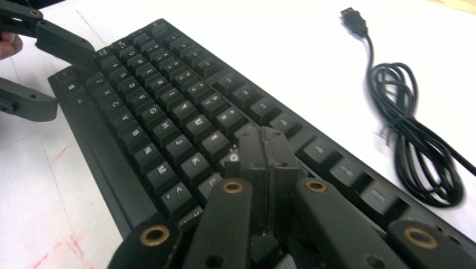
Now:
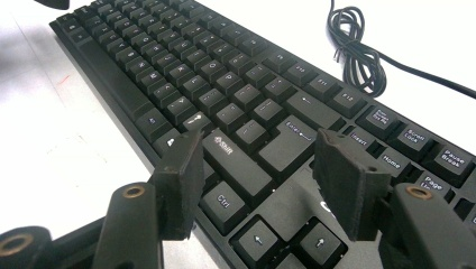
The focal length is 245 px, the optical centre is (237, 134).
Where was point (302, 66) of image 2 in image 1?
[348, 166]
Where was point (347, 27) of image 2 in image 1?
[393, 88]
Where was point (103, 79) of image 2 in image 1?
[103, 167]
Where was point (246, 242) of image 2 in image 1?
out of view
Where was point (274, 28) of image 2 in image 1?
[303, 86]
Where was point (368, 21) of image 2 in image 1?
[418, 79]
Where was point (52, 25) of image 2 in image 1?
[50, 81]
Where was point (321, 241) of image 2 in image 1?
out of view
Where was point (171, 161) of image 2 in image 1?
on the gripper
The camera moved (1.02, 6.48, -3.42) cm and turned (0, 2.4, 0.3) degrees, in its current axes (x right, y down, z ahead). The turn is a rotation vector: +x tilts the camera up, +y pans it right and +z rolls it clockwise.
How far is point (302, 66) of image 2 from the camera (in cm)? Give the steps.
In image 1: (348, 166)
Lens distortion: small
Without the rotation = (348, 166) rotated by (0, -2.4, -0.3) degrees = (336, 165)
Disparity in y = 165 - 66 = 99 px
Pixels from centre = 165 - 134 = 31 px
Depth = (focal length × move down - pixels from centre × move ahead) / disparity = (245 × 6.48 - 31 × (-3.42)) / 99 = (1587.6 - (-106.02)) / 99 = 1693.62 / 99 = 17.1 cm
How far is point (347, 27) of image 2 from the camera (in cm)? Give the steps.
In image 1: (393, 88)
Lens distortion: small
Without the rotation = (393, 88) rotated by (0, -2.4, -0.3) degrees = (379, 88)
Disparity in y = 88 - 27 = 61 px
Pixels from centre = 88 - 134 = -46 px
Depth = (focal length × move down - pixels from centre × move ahead) / disparity = (245 × 6.48 - (-46) × (-3.42)) / 61 = (1587.6 - 157.32) / 61 = 1430.28 / 61 = 23.4 cm
